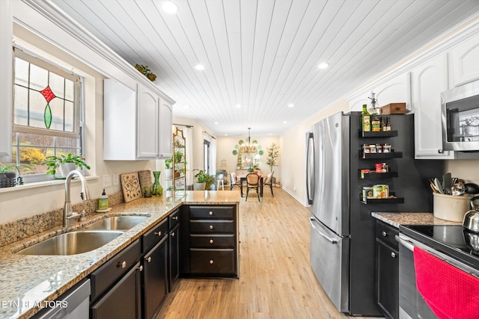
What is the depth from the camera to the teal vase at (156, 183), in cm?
271.7
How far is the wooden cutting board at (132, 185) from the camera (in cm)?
241.6
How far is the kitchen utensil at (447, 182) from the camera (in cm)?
168.2
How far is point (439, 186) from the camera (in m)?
1.70
